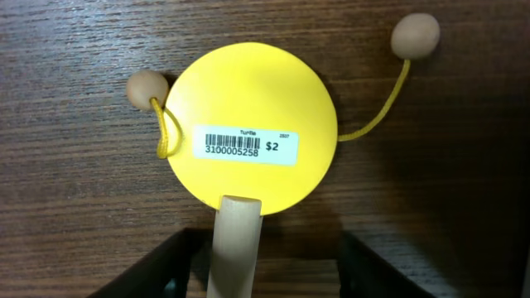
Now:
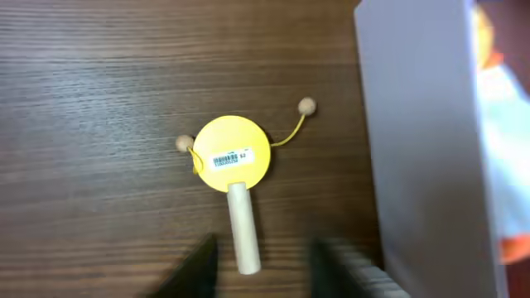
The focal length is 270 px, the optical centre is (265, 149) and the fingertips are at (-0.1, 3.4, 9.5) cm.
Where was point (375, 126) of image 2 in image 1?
out of view
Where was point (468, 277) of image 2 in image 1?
out of view
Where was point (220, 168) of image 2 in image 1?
[217, 158]
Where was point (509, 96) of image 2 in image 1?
out of view
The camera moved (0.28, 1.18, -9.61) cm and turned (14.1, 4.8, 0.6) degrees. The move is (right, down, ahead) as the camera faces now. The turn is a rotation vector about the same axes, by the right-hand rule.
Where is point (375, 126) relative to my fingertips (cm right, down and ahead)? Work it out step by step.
In image 1: out of view, so can't triangulate
Depth ≈ 18.0 cm
Right of the camera = (x - centre x) * depth / focal length = (375 - 265) * 18.0 / 270 = 7.3 cm
Down from the camera = (y - centre y) * depth / focal length = (126 - 149) * 18.0 / 270 = -1.5 cm
From the fingertips = (right, down, depth) - fingertips = (7.3, -1.5, 18.0) - (-0.1, 3.4, 9.5) = (7.4, -4.9, 8.5) cm
Between the fingers? no
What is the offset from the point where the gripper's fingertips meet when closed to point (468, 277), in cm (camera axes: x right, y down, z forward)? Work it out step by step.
In image 1: out of view, so can't triangulate
Depth ≈ 11.4 cm
Right of the camera ≈ 8.7 cm
Down from the camera ≈ 5.5 cm
From the fingertips = (right, down, depth) - fingertips = (8.7, 5.5, 11.4) - (-0.1, 3.4, 9.5) = (8.8, 2.1, 1.9) cm
Between the fingers? no
